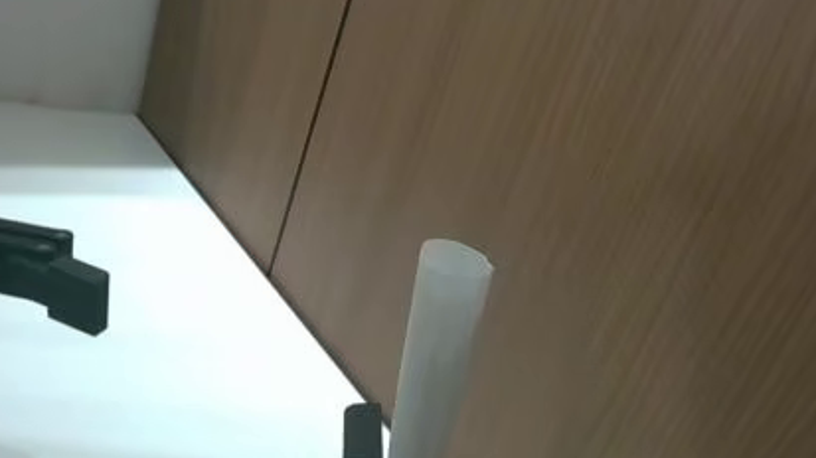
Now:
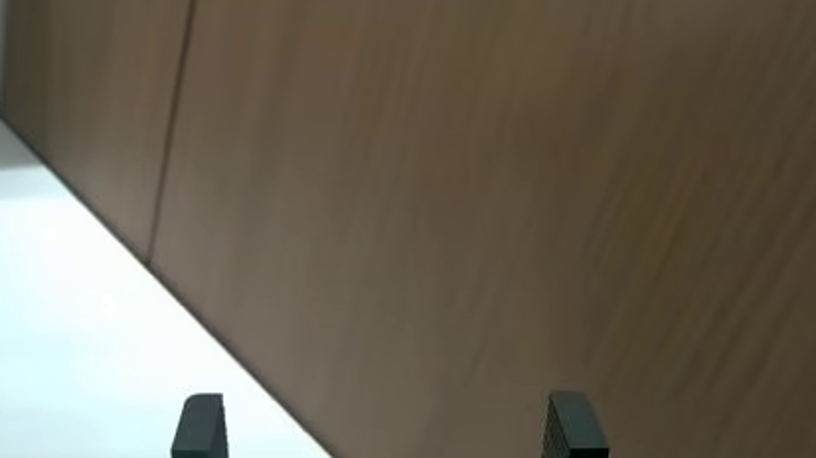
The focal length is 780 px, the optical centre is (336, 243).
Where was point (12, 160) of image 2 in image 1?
[147, 160]
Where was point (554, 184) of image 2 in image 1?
[704, 240]
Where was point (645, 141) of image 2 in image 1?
[812, 205]
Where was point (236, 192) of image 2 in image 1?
[364, 212]
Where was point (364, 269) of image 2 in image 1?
[489, 303]
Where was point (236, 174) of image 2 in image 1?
[366, 195]
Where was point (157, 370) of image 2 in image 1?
[269, 378]
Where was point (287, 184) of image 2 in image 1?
[418, 210]
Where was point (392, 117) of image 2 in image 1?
[535, 154]
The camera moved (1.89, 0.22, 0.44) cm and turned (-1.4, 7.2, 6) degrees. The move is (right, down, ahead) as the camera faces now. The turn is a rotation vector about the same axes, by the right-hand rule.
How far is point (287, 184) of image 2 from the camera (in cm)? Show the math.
Match in image 1: (418, 210)
Lens distortion: small
With the camera's turn undone = (418, 210) rotated by (1.4, -7.2, -6) degrees = (315, 188)
Parallax in x = 315 − 287 = 28 px
Pixels from centre = 315 − 336 = -21 px
Depth = (focal length × move right − pixels from centre × move ahead) ÷ parallax = (780 × 1.89 − (-21) × 0.44) ÷ 28 = (1474.2 − (-9.24)) ÷ 28 = 1483.44 ÷ 28 = 53.0 cm
